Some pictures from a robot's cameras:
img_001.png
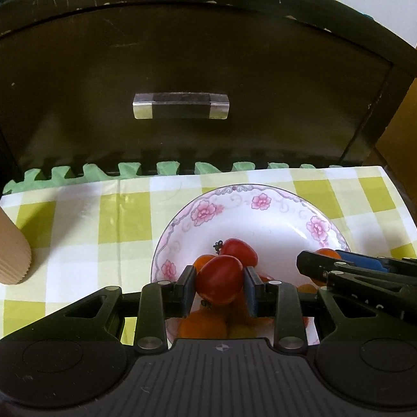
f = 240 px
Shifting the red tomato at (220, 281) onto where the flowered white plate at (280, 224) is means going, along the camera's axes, 2.4 in to the right, 1.2 in up and 4.0 in forward.
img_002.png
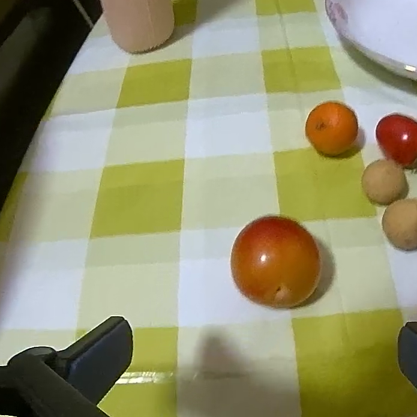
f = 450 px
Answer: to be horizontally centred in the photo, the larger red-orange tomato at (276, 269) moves left.
